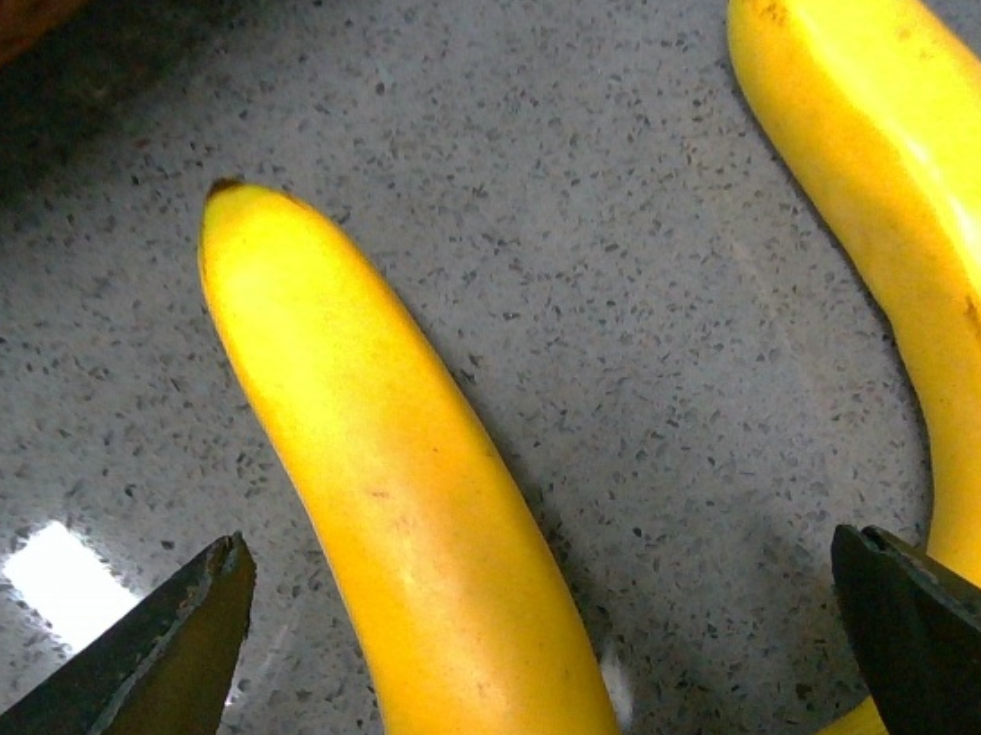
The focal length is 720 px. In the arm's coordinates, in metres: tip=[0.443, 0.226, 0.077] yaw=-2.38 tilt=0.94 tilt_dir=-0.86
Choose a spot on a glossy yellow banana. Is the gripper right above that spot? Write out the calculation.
Glossy yellow banana: at (392, 495)
Where the gripper would land: (512, 562)
Gap right in the picture ~ -0.018 m
Gap up in the picture ~ 0.010 m
Picture right, in the arm's axes = (cos(yaw), sin(yaw)) = (cos(-2.38), sin(-2.38)) = (-0.724, -0.690)
Picture up, in the arm's axes = (-sin(yaw), cos(yaw)) = (0.690, -0.724)
Move = gap right * picture right + gap up * picture up = -0.018 * (-0.724, -0.690) + 0.010 * (0.690, -0.724) = (0.020, 0.005) m
Target = tip + move = (0.443, 0.226) + (0.020, 0.005) = (0.463, 0.231) m
Length of the move = sqrt(0.020**2 + 0.005**2) = 0.021 m
Lined up (within 0.02 m)? 0.021 >= 0.02, so no
